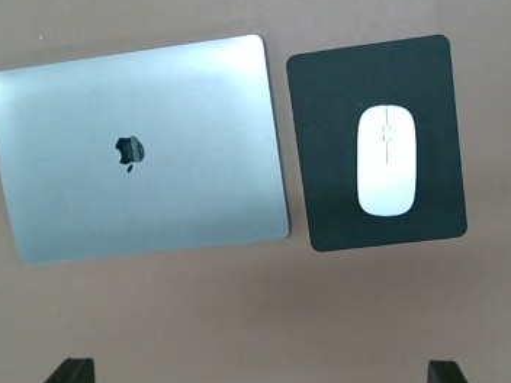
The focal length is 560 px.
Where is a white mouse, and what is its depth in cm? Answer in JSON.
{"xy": [385, 125], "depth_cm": 56.6}
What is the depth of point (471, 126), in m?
0.57
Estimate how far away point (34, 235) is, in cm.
61.5
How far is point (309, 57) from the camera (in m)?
0.56
